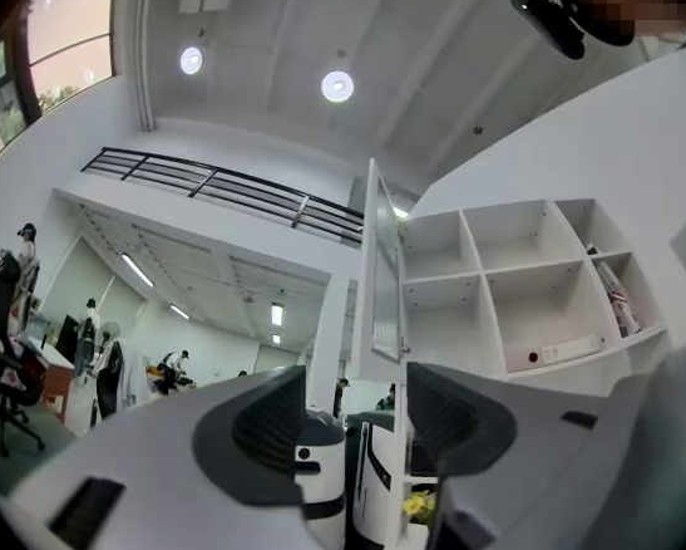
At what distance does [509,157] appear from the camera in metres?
1.155

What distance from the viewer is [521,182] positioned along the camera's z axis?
3.328 feet

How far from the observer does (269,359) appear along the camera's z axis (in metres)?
5.485

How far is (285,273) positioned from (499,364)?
8.508 feet

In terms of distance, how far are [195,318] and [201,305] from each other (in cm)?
133.3

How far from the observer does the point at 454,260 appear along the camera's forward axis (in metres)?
0.825

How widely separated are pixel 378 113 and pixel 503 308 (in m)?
4.261

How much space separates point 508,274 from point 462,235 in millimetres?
281

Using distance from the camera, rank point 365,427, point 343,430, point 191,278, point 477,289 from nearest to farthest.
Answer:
point 477,289
point 343,430
point 365,427
point 191,278

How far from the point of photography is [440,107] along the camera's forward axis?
2.795 meters

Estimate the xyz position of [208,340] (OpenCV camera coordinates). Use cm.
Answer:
(-403.1, 194.8, 495.0)

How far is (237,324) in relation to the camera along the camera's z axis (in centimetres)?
489.8

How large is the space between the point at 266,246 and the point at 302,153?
2.504 metres

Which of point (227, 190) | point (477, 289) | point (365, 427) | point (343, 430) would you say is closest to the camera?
point (477, 289)

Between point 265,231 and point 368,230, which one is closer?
point 368,230

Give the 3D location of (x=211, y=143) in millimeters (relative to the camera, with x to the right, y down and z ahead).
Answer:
(-2610, -2527, 2899)

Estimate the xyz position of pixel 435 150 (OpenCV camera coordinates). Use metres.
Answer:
(2.055, -2.857, 3.545)

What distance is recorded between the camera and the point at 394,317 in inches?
18.92

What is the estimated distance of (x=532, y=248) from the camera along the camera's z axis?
2.187ft

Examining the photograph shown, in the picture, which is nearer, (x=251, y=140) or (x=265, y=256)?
(x=265, y=256)

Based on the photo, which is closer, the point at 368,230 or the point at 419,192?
the point at 368,230

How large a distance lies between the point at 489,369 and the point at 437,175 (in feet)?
15.940

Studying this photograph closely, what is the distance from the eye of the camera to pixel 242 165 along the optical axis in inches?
114.06
